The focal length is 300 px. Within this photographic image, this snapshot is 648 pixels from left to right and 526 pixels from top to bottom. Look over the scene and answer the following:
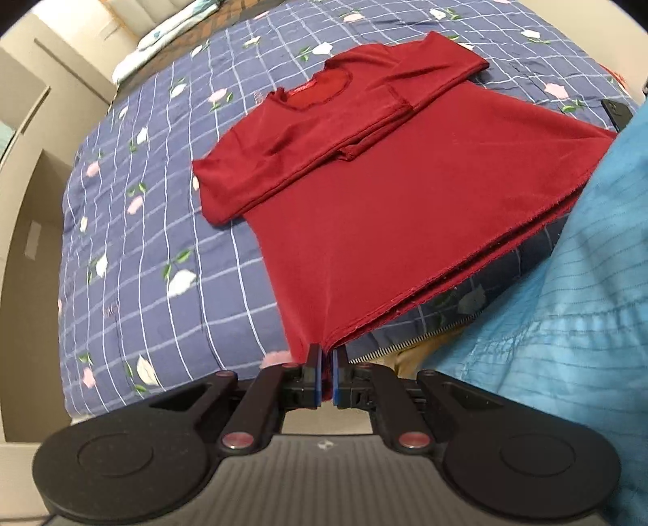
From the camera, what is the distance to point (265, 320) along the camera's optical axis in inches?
15.06

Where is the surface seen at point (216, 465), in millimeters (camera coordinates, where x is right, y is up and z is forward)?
(-23, -39, 52)

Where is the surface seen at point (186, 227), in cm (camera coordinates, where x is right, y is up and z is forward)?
(-24.0, 9.4, 47.2)

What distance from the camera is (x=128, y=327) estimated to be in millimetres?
451

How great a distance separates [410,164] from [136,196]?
1.888ft

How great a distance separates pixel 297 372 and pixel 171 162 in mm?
620

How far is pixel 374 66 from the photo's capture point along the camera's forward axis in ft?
1.459

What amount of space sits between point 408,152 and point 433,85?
5.90 inches

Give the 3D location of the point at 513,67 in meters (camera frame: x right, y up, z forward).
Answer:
(0.348, 0.400, 0.372)

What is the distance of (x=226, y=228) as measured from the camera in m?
0.442

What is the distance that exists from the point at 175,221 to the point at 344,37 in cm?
53.8

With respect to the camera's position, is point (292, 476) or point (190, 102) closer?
point (292, 476)

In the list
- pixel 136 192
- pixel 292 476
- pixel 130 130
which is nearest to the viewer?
pixel 292 476

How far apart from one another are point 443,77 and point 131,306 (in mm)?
660

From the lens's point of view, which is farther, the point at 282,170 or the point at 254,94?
the point at 254,94

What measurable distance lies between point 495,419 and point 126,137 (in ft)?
3.177

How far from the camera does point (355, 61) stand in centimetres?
45.8

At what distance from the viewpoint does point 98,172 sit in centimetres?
64.9

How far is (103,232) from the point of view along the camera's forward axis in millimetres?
575

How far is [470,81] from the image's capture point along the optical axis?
36.0 cm

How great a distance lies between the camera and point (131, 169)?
606mm

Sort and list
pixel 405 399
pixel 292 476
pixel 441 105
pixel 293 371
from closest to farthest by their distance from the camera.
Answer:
1. pixel 292 476
2. pixel 405 399
3. pixel 293 371
4. pixel 441 105

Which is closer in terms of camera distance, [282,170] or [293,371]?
[293,371]
